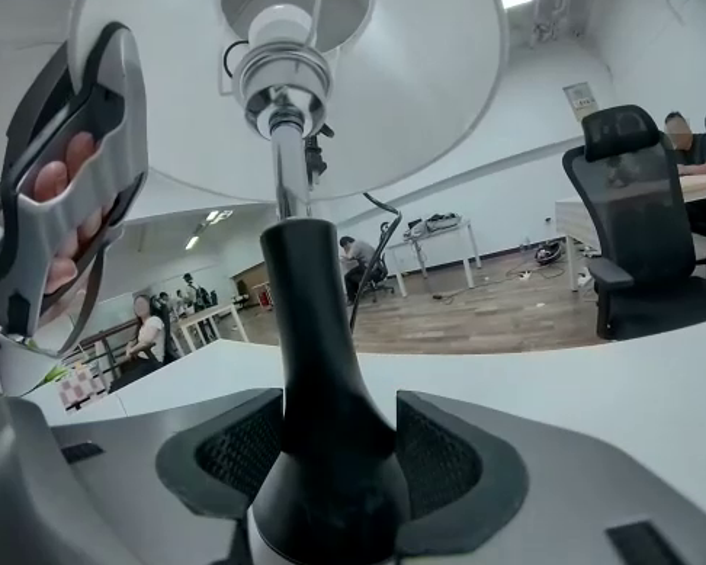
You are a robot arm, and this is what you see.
The spot at pixel <446, 275> appears at a camera distance of 3.24 m.
Of the pair the spot at pixel <503, 273> and the spot at pixel <345, 244>, the one farther out is the spot at pixel <345, 244>.
Between the spot at pixel <491, 220> and the spot at pixel <376, 222>, the one more in the foreground is the spot at pixel <491, 220>.
Along the camera's viewing axis, the spot at pixel <365, 208> is 4.21 m out.
